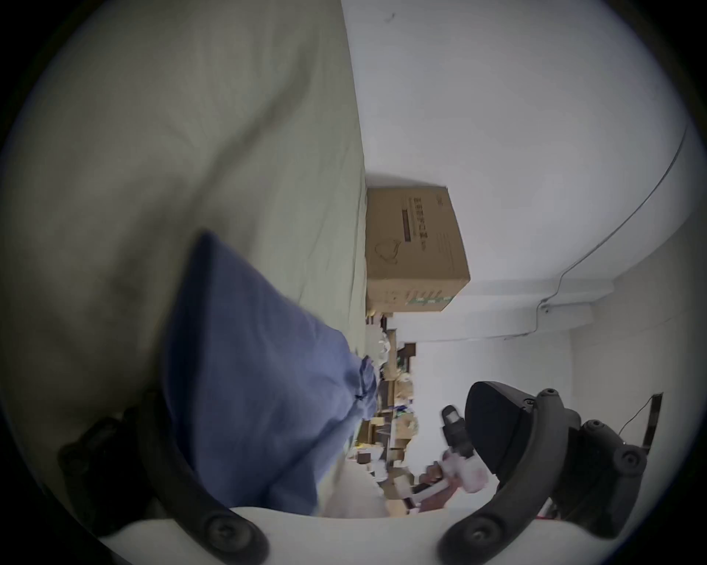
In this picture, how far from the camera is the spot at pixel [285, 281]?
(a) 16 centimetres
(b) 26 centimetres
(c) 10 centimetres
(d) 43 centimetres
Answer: (a) 16 centimetres
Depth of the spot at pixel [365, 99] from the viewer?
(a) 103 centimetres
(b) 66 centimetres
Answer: (b) 66 centimetres
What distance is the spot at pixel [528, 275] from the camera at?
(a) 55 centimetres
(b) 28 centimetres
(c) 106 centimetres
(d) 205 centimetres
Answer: (d) 205 centimetres
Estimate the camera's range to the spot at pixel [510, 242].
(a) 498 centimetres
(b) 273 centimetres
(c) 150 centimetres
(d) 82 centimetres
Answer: (c) 150 centimetres
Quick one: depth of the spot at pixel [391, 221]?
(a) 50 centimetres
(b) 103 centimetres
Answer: (b) 103 centimetres
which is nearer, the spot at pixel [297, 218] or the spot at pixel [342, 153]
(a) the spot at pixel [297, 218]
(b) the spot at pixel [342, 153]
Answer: (a) the spot at pixel [297, 218]
